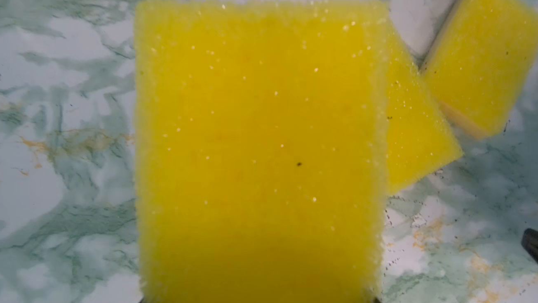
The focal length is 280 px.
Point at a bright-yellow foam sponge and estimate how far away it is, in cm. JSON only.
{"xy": [484, 51], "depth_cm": 22.1}
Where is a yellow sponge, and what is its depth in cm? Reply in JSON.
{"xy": [423, 147], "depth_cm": 19.9}
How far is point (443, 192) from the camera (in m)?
0.217
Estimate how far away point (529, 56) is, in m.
0.225
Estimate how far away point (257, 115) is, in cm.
7.1
